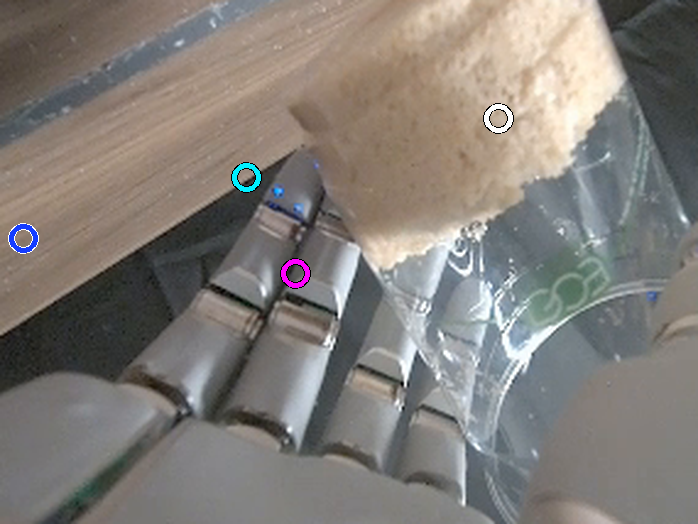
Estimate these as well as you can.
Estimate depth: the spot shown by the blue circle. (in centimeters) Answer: 30.2
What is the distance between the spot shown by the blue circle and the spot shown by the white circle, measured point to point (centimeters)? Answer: 28.3
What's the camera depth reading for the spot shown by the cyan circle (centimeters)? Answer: 49.1
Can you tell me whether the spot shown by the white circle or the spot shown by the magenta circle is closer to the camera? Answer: spot shown by the white circle
